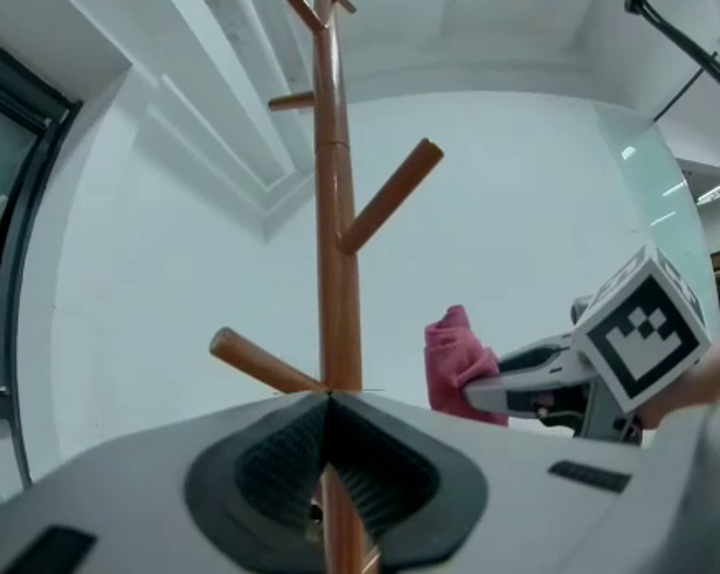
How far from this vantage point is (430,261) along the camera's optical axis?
1.174 m

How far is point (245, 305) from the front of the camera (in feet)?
3.545

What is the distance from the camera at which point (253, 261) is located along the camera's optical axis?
1.190m

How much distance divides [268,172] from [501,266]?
133.6 centimetres

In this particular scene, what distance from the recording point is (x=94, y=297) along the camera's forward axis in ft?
1.280

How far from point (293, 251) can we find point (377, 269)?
0.488 metres

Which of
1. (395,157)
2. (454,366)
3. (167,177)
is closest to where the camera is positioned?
(454,366)

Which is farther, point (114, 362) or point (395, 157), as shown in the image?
point (395, 157)

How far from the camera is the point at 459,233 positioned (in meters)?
1.175

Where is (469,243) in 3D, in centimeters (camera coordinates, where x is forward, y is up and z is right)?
(116.0, 20.5, 53.2)

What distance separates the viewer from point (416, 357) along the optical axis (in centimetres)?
112.3

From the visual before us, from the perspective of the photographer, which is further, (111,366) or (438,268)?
(438,268)

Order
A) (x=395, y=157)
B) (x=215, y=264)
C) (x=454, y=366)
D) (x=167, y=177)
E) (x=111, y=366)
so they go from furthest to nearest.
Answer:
(x=395, y=157) > (x=215, y=264) > (x=167, y=177) > (x=111, y=366) > (x=454, y=366)

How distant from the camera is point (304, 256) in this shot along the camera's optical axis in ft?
4.365

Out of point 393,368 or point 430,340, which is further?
point 393,368

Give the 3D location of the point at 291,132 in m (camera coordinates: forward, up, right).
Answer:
(1.042, 0.747, -0.316)

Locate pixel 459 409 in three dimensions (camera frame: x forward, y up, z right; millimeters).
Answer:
(221, -116, 96)

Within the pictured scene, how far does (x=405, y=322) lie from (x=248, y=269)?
792 millimetres

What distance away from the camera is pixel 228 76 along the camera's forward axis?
26.86 inches

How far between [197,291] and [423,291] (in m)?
0.951

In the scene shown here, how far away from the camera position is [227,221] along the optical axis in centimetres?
97.6

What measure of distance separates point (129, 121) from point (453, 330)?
2.773 feet

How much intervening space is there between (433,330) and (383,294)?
3.068 ft
